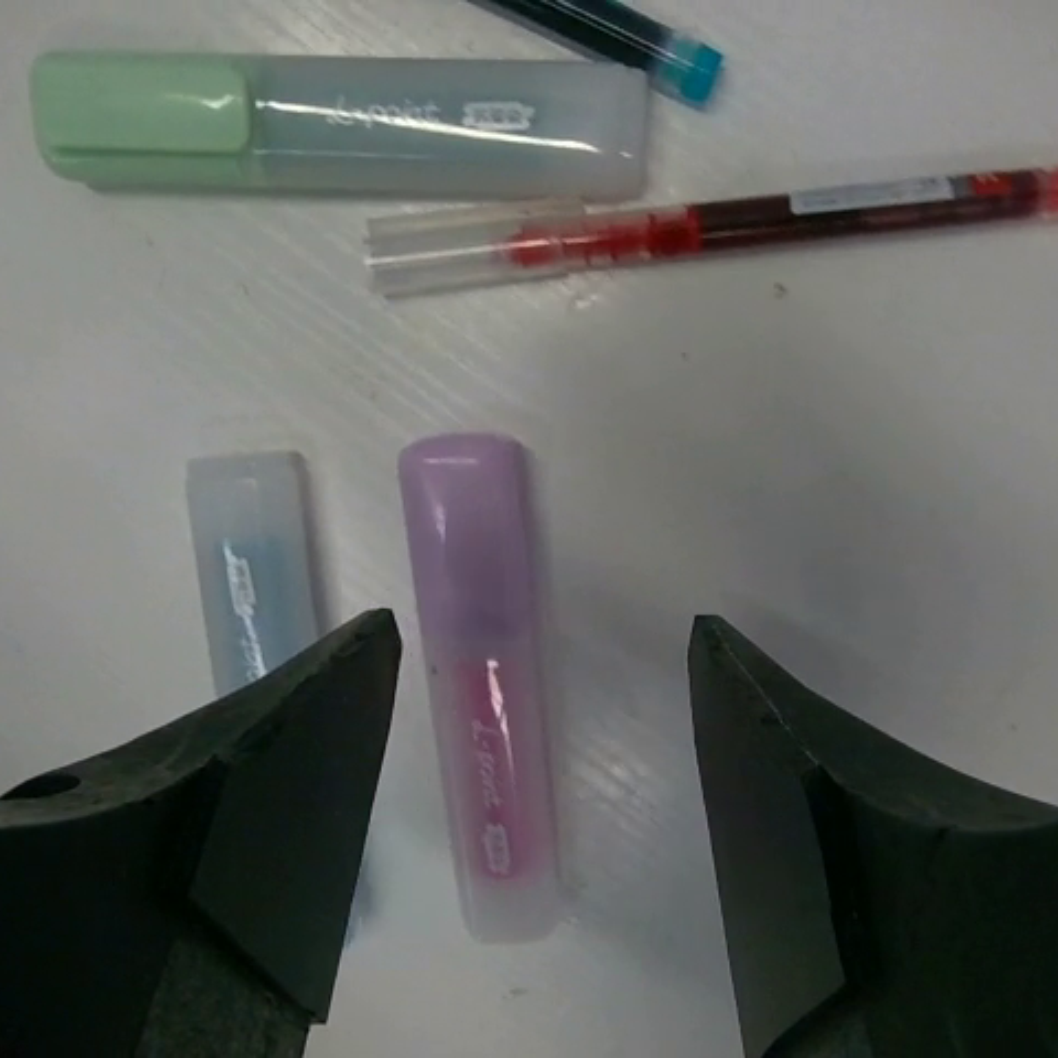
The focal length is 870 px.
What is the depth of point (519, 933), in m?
0.210
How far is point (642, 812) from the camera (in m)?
0.202
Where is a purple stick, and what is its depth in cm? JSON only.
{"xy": [483, 686], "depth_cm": 19.3}
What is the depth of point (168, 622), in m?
0.199
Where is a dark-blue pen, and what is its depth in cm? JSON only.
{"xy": [620, 40], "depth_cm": 16.4}
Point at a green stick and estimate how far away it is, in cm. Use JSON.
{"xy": [336, 122], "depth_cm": 16.4}
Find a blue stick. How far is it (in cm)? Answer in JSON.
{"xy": [256, 563], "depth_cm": 19.2}
